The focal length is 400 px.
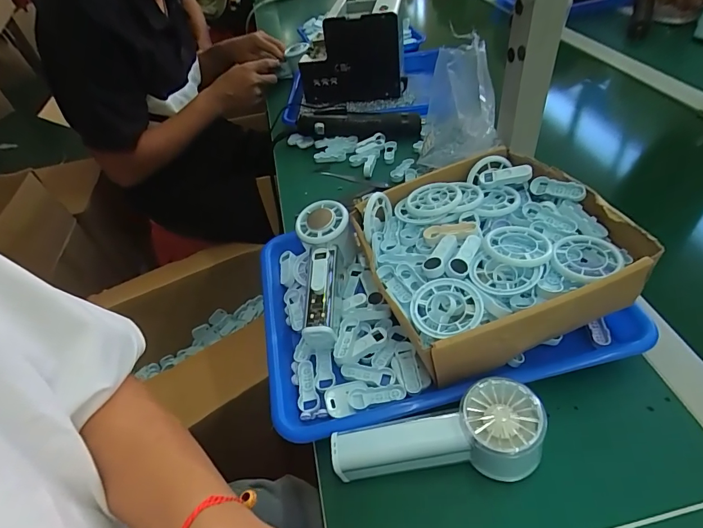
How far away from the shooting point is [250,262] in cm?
87.6

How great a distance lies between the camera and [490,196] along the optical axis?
1.379 ft

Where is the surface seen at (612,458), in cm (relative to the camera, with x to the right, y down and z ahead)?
(19.6, 14.6, 30.4)

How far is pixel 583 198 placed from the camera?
0.372 metres

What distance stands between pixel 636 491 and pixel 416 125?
0.530 meters

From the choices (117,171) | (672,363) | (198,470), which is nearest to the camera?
(198,470)

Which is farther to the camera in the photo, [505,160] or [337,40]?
[337,40]

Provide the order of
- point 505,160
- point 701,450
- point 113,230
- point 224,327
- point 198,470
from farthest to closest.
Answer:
1. point 113,230
2. point 224,327
3. point 505,160
4. point 701,450
5. point 198,470

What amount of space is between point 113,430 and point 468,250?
300 mm

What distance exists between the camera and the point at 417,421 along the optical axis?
0.303 m

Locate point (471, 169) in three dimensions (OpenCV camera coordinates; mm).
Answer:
(126, -99, 424)

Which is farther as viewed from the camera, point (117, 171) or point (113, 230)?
point (113, 230)

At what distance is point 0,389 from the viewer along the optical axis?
0.195m

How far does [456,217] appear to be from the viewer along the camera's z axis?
0.402 m

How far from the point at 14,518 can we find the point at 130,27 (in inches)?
31.26

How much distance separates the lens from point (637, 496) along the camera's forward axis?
28.4 cm

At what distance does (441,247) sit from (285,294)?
0.599 ft

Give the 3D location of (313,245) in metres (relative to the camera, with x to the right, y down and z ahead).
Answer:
(-0.040, -0.019, 0.420)

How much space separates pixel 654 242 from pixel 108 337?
41.0 centimetres

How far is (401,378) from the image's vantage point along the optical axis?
36.2cm

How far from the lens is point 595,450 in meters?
0.309

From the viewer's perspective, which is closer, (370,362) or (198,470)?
(198,470)

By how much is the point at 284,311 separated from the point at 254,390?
20.6 cm
